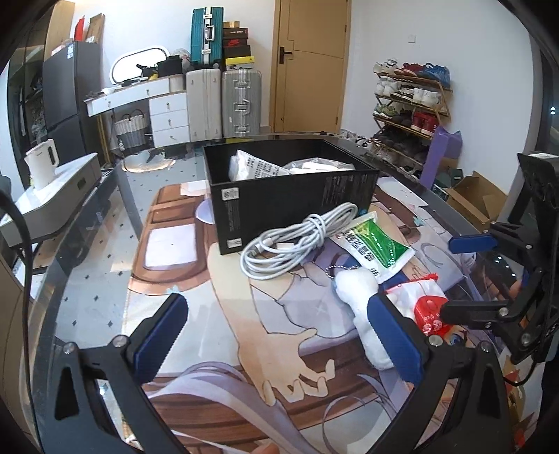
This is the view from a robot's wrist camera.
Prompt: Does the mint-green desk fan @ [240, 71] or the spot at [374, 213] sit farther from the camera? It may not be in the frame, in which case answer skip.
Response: skip

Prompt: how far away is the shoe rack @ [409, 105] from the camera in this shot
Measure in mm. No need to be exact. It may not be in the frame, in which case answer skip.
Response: 1227

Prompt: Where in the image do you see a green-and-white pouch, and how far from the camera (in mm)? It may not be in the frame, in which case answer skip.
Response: [374, 244], 209 mm

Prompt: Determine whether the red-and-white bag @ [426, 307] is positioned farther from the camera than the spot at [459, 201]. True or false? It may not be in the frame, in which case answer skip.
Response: false

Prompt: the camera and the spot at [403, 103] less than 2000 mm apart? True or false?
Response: true

